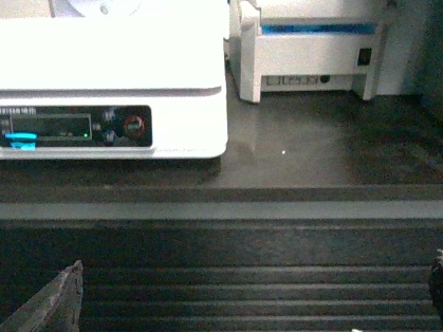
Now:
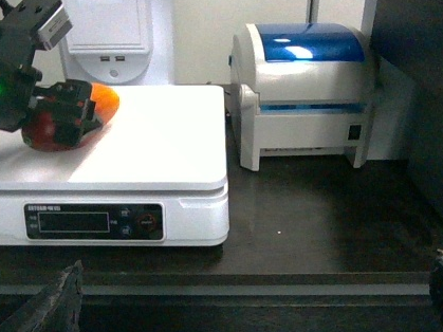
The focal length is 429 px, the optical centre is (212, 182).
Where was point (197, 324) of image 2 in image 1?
[191, 250]
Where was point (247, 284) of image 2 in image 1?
[248, 201]
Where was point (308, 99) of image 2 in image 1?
[313, 18]
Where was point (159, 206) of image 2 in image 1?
[147, 108]
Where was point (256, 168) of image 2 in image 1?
[257, 100]
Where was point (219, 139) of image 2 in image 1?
[216, 50]
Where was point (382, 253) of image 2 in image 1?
[399, 169]
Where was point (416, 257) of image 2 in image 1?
[438, 173]
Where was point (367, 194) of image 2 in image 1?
[379, 122]
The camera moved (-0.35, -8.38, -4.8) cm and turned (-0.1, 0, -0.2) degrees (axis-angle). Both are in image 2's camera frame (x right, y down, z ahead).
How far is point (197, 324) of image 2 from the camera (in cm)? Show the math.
In image 1: (191, 250)
Lens distortion: small
Without the rotation = (191, 250) rotated by (0.1, 0, 0.2) degrees = (191, 249)
Shift in y = 249 - 324 = -75 px
Pixels from centre = 249 - 182 = 67 px
Depth = (focal length * move down - pixels from centre * move ahead) / shift = (429 * (-8.38) - 67 * (-4.8)) / (-75) = (-3595.02 - (-321.6)) / (-75) = -3273.42 / (-75) = 43.6 cm
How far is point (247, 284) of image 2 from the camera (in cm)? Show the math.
In image 1: (248, 201)
Lens distortion: small
Without the rotation = (248, 201) rotated by (0.1, 0, 0.2) degrees = (248, 200)
Shift in y = 200 - 284 = -84 px
Pixels from centre = 200 - 182 = 18 px
Depth = (focal length * move down - pixels from centre * move ahead) / shift = (429 * (-8.38) - 18 * (-4.8)) / (-84) = (-3595.02 - (-86.4)) / (-84) = -3508.62 / (-84) = 41.8 cm
